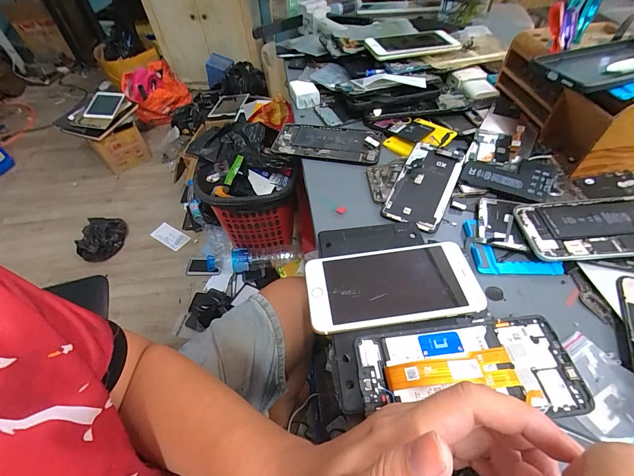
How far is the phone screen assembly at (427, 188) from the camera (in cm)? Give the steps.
Edges: (439, 148), (408, 222)
True size parallel to the image plane ~ 9.7 cm
Apparent size = sqrt((439 - 408)**2 + (222 - 148)**2) = 80 px
Focal length ~ 320 px
Distance = focal length * true size / apparent size = 320 * 9.7 / 80 = 38.8 cm
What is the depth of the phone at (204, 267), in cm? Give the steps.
Edges: (185, 272), (218, 270)
True size parallel to the image plane ~ 12.7 cm
Apparent size = sqrt((218 - 185)**2 + (272 - 270)**2) = 33 px
Distance = focal length * true size / apparent size = 320 * 12.7 / 33 = 123.2 cm
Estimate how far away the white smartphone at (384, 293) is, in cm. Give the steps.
Edges: (307, 299), (474, 275)
True size parallel to the image plane ~ 15.8 cm
Apparent size = sqrt((474 - 307)**2 + (299 - 275)**2) = 169 px
Distance = focal length * true size / apparent size = 320 * 15.8 / 169 = 29.9 cm
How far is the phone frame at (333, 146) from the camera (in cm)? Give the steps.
Edges: (275, 139), (380, 149)
True size parallel to the image plane ~ 15.6 cm
Apparent size = sqrt((380 - 275)**2 + (149 - 139)**2) = 105 px
Distance = focal length * true size / apparent size = 320 * 15.6 / 105 = 47.5 cm
